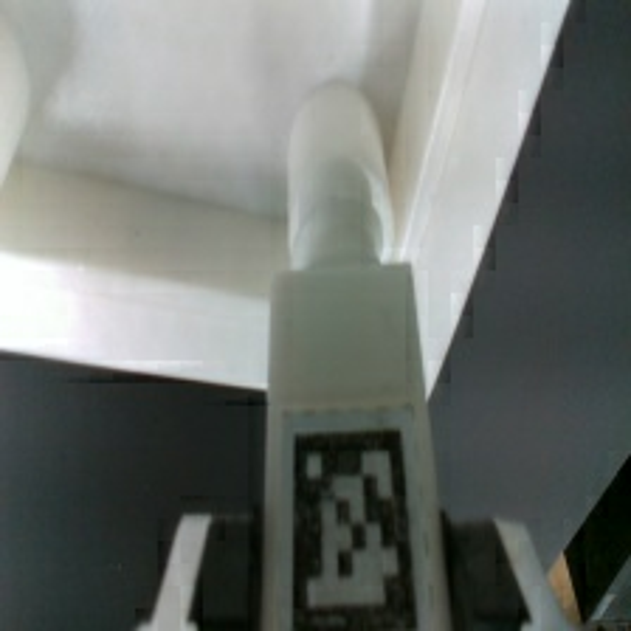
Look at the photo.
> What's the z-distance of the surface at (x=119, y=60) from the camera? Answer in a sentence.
I'd say 0.137m.
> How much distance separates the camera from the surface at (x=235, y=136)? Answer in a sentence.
Its depth is about 0.150m.
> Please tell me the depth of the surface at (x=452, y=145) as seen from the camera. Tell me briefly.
Somewhere near 0.127m.
